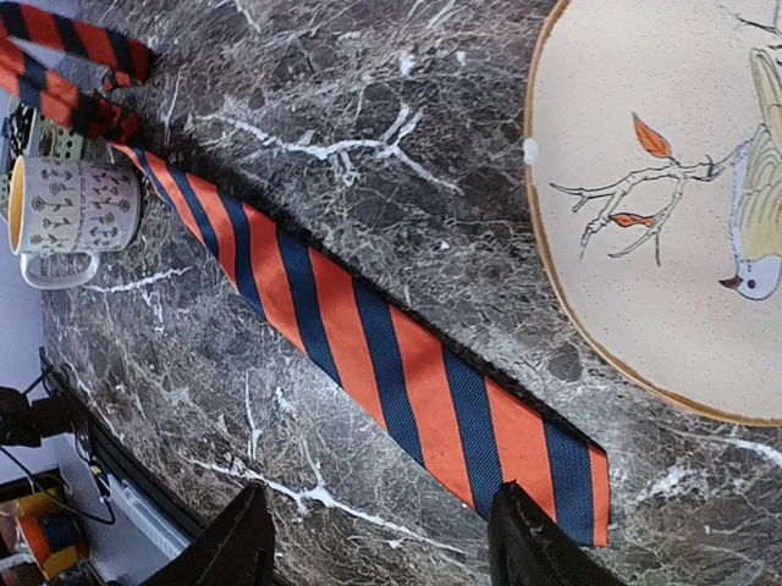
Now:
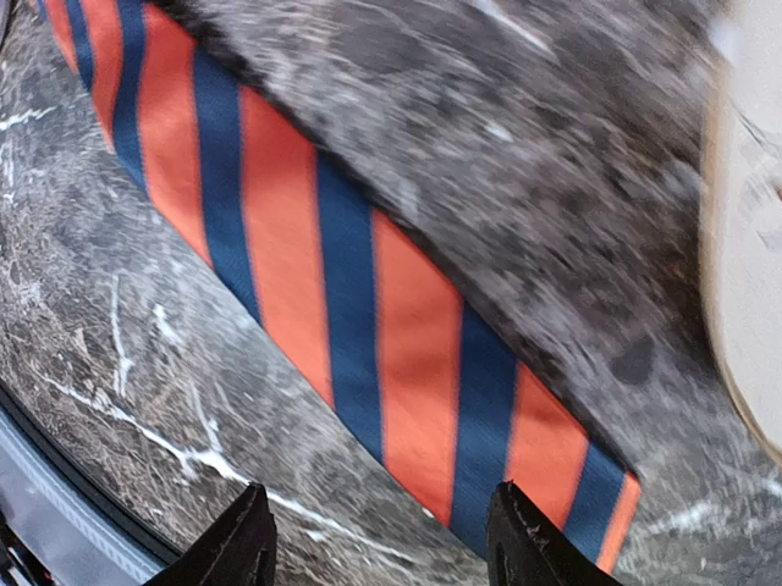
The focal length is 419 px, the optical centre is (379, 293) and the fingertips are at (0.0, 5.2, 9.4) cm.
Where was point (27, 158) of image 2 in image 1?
[173, 301]
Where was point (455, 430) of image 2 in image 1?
[459, 431]
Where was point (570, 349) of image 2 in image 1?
[519, 364]
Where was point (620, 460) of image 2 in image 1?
[581, 438]
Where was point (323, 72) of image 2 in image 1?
[350, 232]
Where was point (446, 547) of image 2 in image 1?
[484, 535]
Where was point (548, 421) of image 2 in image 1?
[514, 414]
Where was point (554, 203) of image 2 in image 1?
[482, 277]
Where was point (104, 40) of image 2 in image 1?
[221, 225]
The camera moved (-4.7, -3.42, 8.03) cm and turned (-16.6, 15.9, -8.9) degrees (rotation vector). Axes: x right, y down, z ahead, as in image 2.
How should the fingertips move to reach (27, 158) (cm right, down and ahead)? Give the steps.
In image 1: (173, 301)
Lens distortion: too large to triangulate
Depth by eye ≈ 17.0 cm
Right of the camera ≈ -19.9 cm
Down from the camera ≈ -7.7 cm
Offset = (right, down, depth) - fingertips = (-19.9, -7.7, 17.0) - (0.0, 5.2, 9.4) = (-19.9, -12.9, 7.6) cm
Would closing now pinch that exact spot? no
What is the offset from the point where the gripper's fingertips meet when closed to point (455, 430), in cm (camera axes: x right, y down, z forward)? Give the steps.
In image 1: (459, 431)
Lens distortion: small
Corrected for the turn = (459, 431) rotated by (16.6, -15.9, 8.9) degrees = (328, 305)
Parallax in x = 328 - 455 = -127 px
Pixels from centre = 328 - 379 = -51 px
Depth = (focal length · move right - pixels from centre · move ahead) / parallax = (419 · (-4.7) - (-51) · 8.03) / (-127) = (-1969.3 - (-409.53)) / (-127) = -1559.77 / (-127) = 12.3 cm
Right of the camera ≈ 2.3 cm
Down from the camera ≈ 4.2 cm
Offset = (right, down, depth) - fingertips = (2.3, 4.2, 12.3) - (0.0, 5.2, 9.4) = (2.3, -1.0, 2.9) cm
Would closing now pinch that exact spot? no
